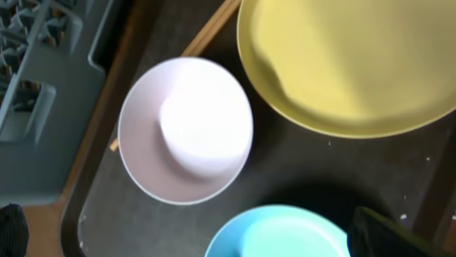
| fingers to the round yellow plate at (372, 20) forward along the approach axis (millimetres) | 199 |
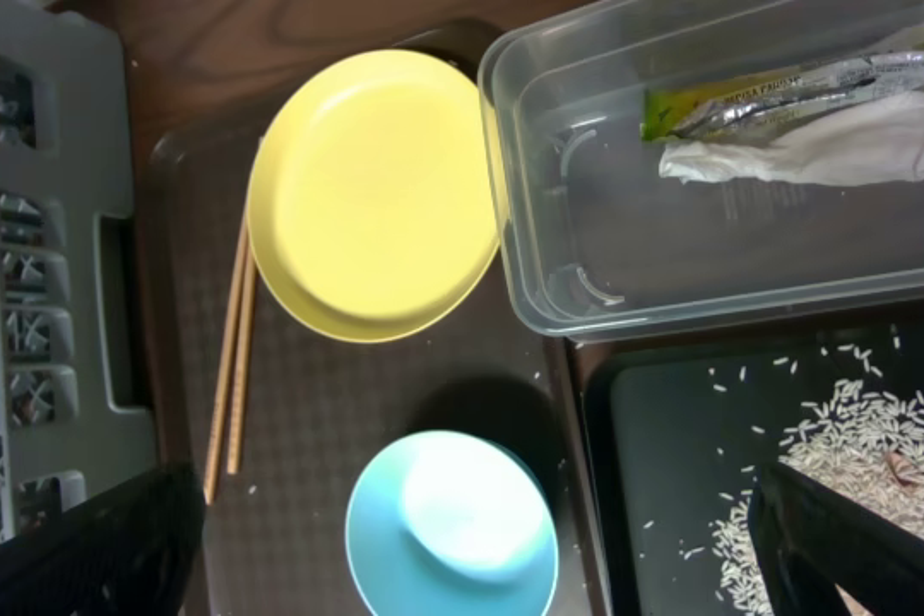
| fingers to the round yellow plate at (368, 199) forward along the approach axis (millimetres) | 292 |
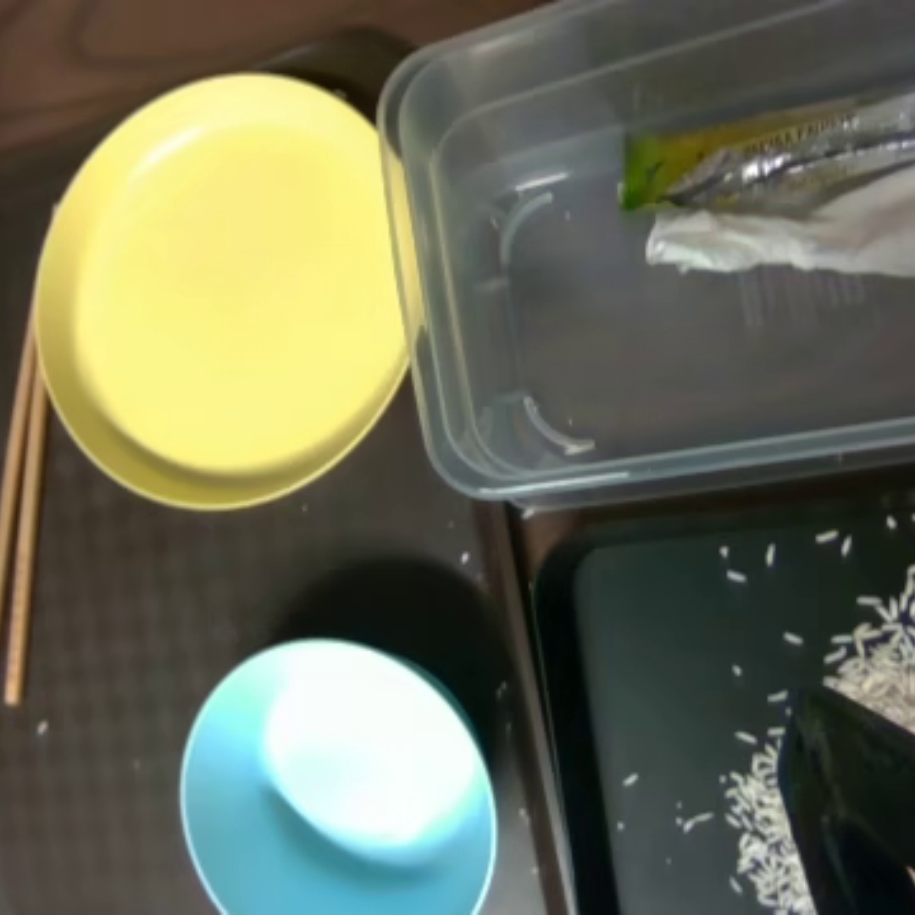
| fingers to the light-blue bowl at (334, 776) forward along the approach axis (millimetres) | 181 |
